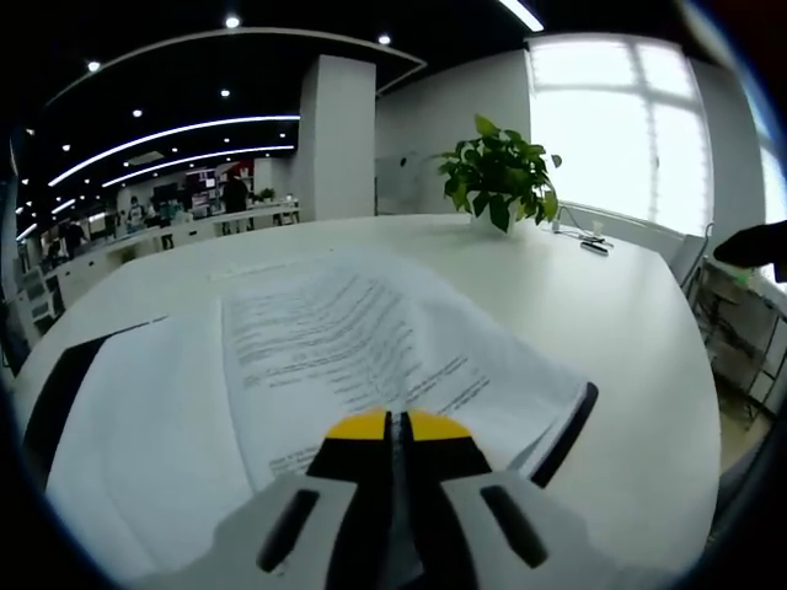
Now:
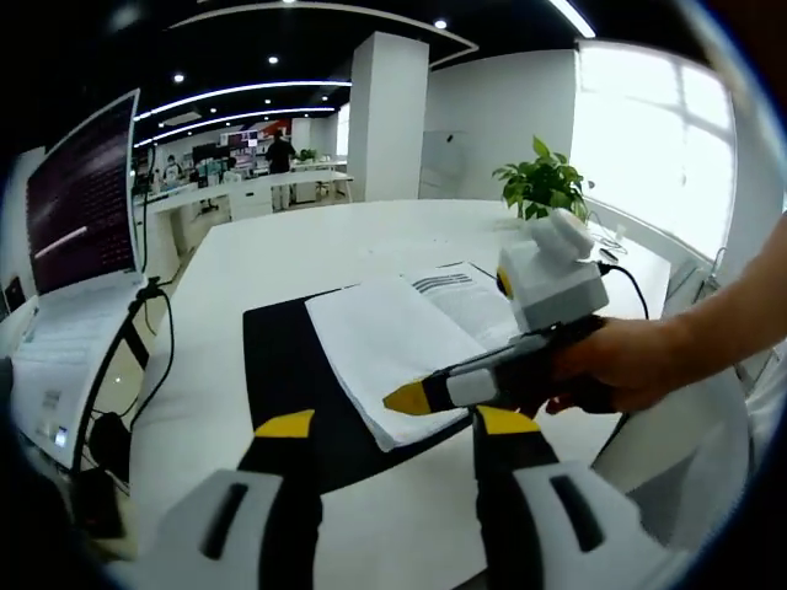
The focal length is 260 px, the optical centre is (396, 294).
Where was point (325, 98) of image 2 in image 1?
[283, 135]
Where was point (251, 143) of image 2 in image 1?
[209, 183]
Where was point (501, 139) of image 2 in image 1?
hidden
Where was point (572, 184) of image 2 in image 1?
[532, 164]
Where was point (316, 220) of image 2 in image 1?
[213, 247]
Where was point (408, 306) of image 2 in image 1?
[189, 349]
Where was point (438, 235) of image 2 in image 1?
[344, 245]
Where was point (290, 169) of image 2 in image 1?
[247, 208]
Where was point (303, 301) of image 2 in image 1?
[105, 339]
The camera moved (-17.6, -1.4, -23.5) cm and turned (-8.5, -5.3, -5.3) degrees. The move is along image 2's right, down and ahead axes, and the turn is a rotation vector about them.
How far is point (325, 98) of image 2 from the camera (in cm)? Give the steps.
Same point in image 1: (283, 135)
Lens distortion: too large to triangulate
Estimated depth ≈ 499.6 cm
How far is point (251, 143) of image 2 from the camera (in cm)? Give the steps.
Same point in image 1: (209, 183)
Lens distortion: too large to triangulate
Estimated depth ≈ 368.7 cm
